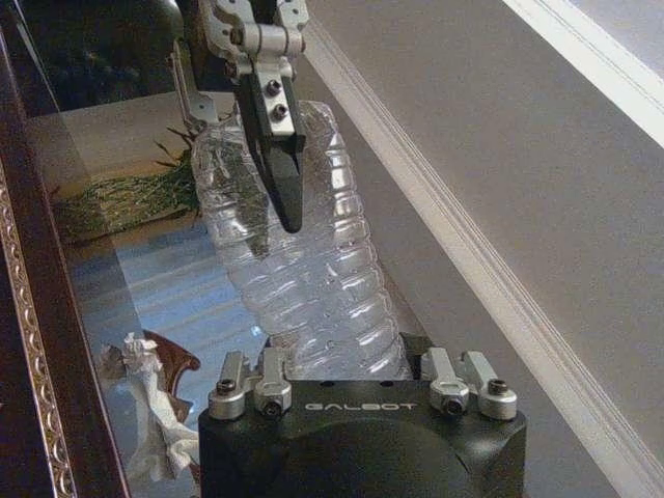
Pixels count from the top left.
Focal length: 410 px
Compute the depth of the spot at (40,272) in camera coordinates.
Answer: about 32.5 cm
